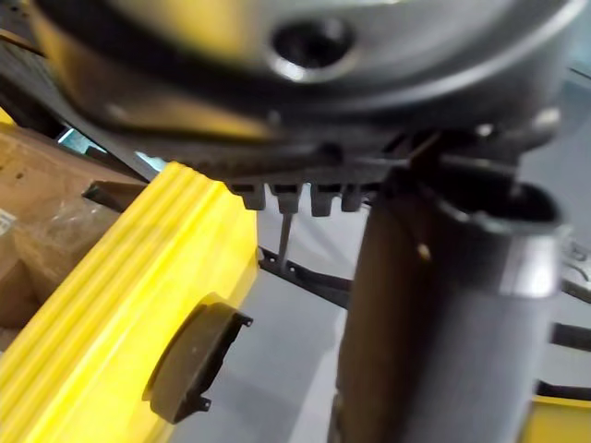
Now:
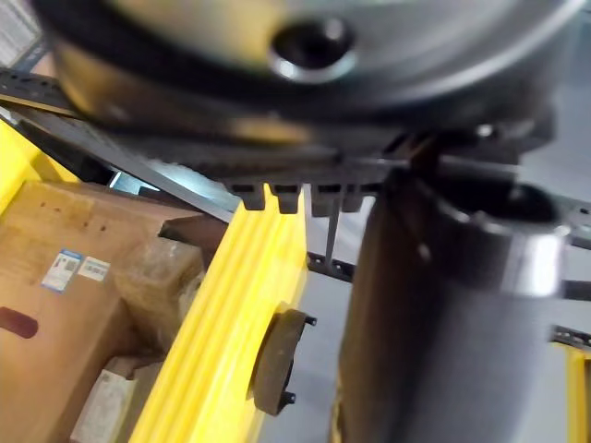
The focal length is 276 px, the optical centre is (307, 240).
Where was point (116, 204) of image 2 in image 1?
[42, 152]
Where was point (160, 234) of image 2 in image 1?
[84, 195]
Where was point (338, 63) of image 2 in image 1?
moved
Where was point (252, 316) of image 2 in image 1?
[148, 297]
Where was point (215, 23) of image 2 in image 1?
moved
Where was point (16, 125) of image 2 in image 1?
out of view
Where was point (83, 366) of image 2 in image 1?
out of view
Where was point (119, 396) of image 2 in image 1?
out of view
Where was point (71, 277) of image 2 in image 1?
out of view
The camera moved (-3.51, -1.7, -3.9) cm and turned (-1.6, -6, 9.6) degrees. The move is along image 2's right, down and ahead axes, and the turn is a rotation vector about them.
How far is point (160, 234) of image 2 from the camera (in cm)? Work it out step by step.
Match in image 1: (84, 195)
Lens distortion: small
Corrected for the turn = (84, 195) rotated by (1.6, 6, -9.6) degrees = (123, 224)
Parallax in x = 123 - 160 = -37 px
Pixels from centre = 123 - 307 = -184 px
Depth = (focal length · move right - pixels from centre · move ahead) / parallax = (276 · (-3.51) - (-184) · (-3.9)) / (-37) = (-968.76 - 717.6) / (-37) = -1686.36 / (-37) = 45.6 cm
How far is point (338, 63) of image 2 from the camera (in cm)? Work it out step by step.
Match in image 1: it moved, so can't triangulate
Estimated depth ≈ 4.0 cm
